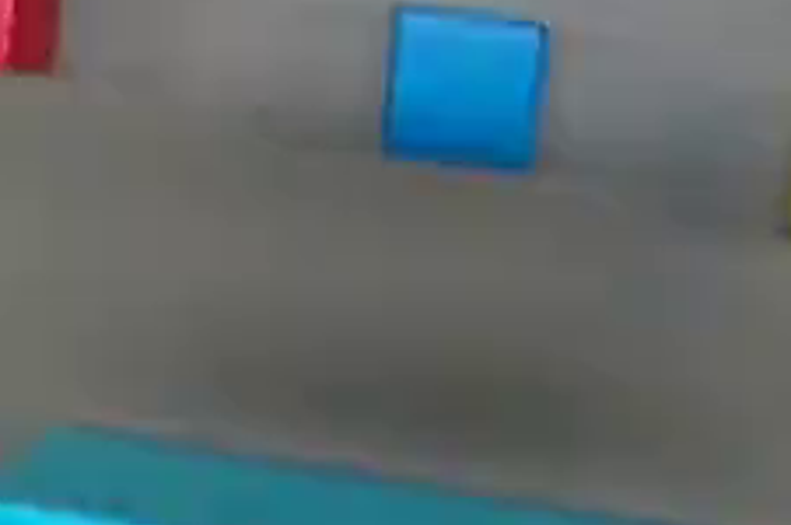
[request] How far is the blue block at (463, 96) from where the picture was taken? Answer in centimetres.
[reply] 44cm.
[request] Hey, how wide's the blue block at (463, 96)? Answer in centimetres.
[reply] 5cm.
